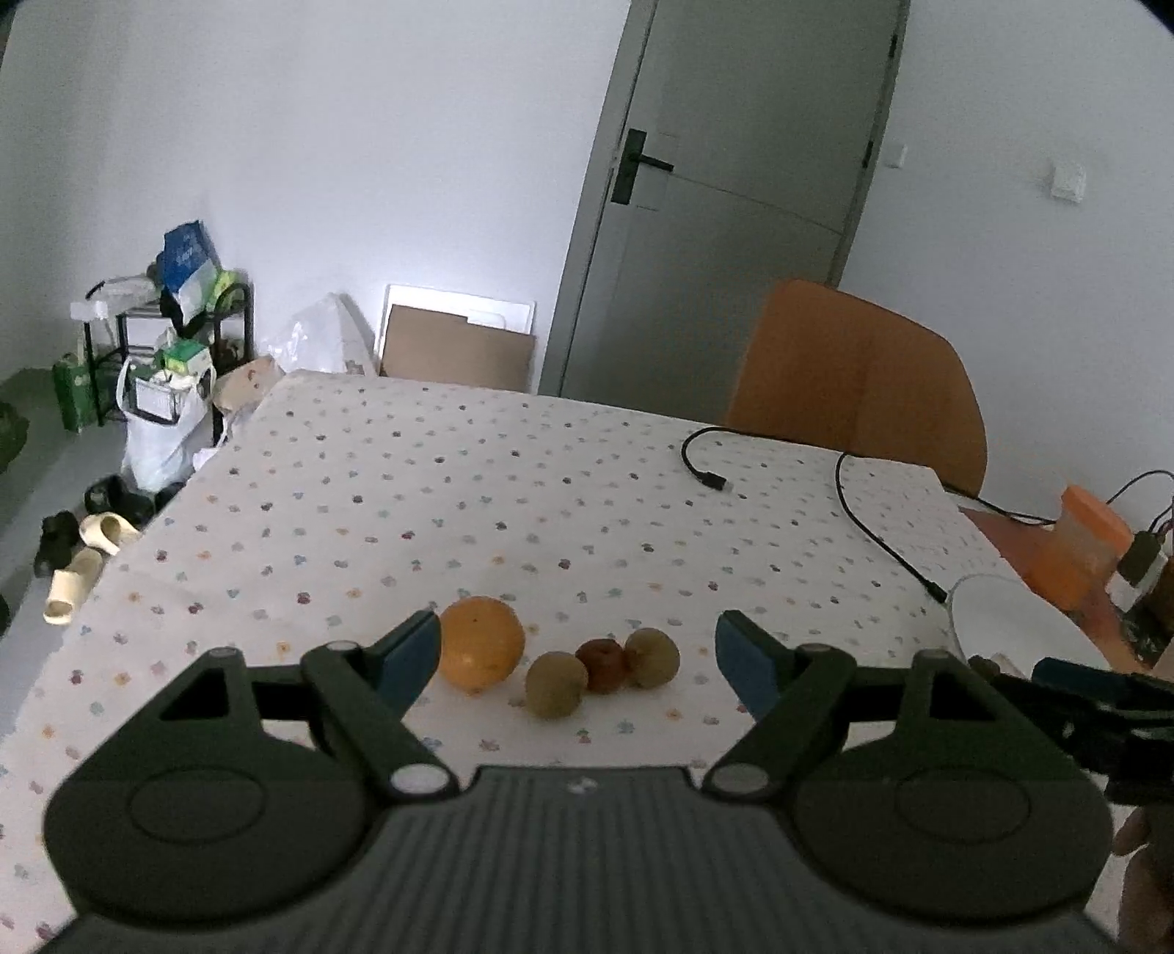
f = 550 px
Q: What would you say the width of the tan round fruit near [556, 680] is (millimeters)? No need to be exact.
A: 25 mm wide.
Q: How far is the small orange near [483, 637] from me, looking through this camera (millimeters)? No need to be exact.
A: Approximately 210 mm.
